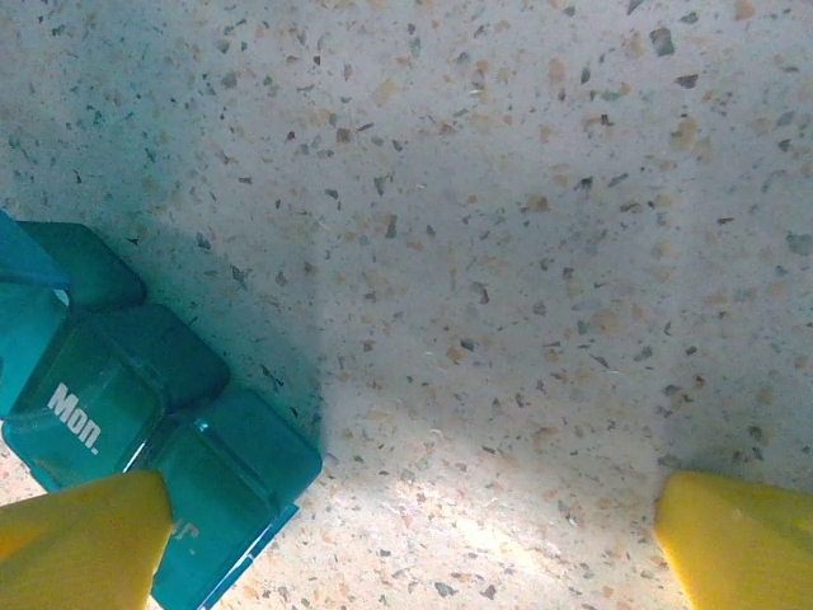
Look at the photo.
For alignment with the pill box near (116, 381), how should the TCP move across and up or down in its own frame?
2.3 in to the left and 0.7 in up, roughly.
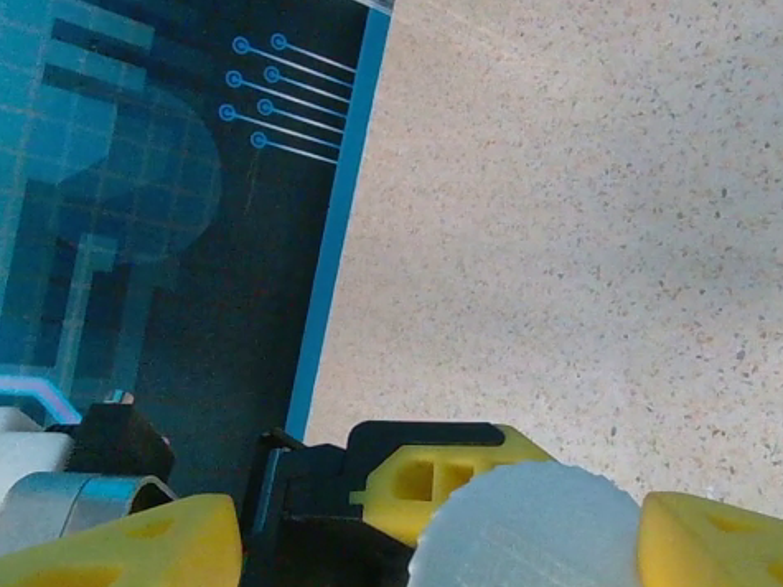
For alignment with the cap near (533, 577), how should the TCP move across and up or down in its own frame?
0.5 in to the right and 0.2 in down, roughly.
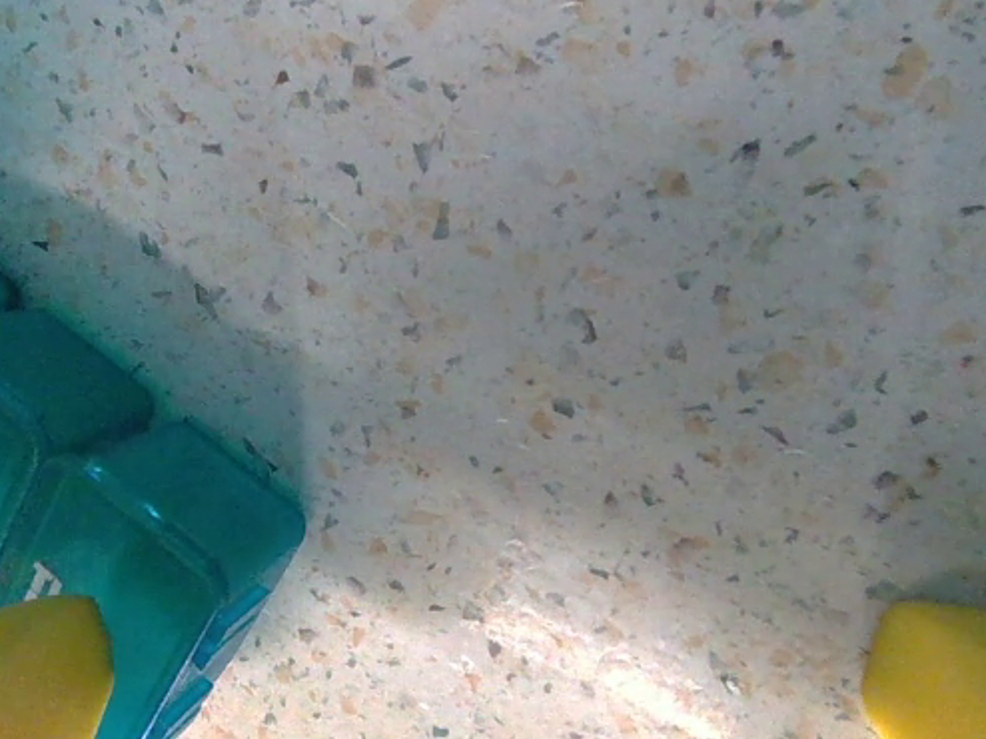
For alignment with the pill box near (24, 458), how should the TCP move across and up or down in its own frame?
2.3 in to the left and 0.7 in up, roughly.
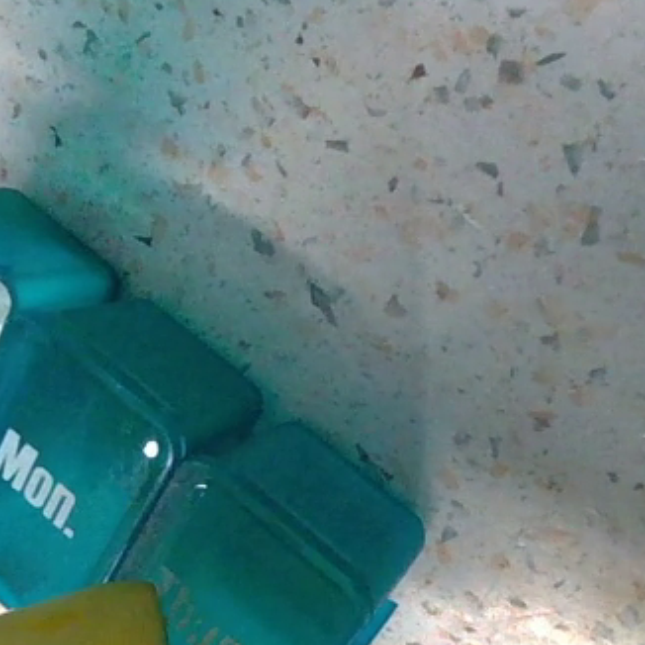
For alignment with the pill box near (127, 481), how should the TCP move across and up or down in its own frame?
1.5 in to the left and 0.6 in up, roughly.
